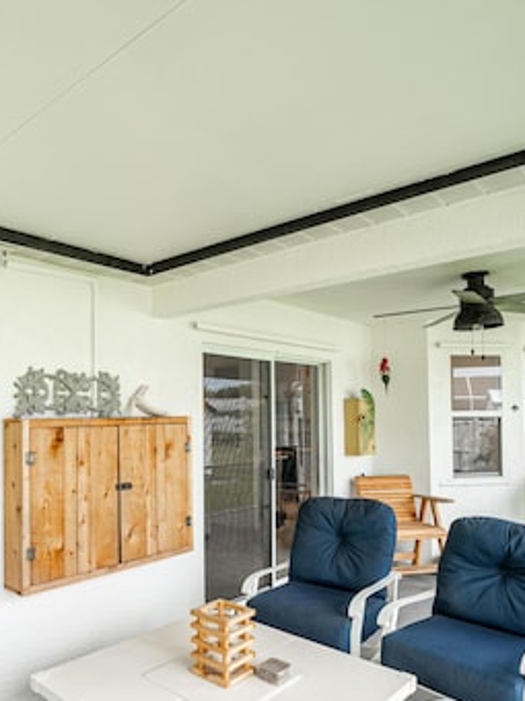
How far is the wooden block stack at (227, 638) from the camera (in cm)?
218.9
